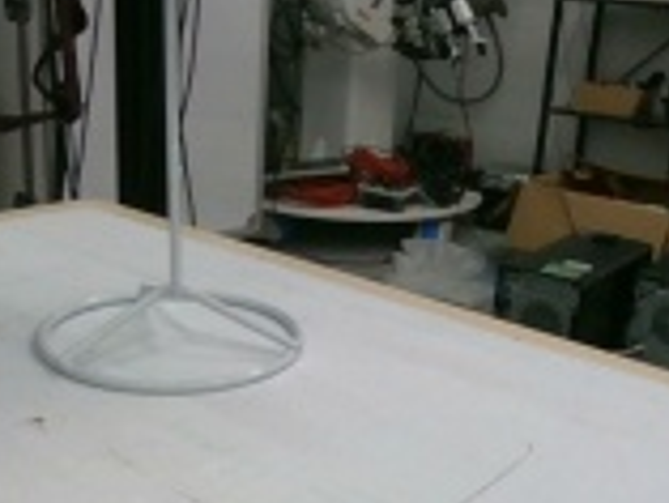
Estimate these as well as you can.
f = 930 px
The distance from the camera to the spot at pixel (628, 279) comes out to 1.8 metres.
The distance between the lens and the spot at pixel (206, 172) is 2.5 metres.
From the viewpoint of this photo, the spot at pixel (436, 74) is 3.6 metres away.
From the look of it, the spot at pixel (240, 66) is 2.5 metres from the camera.
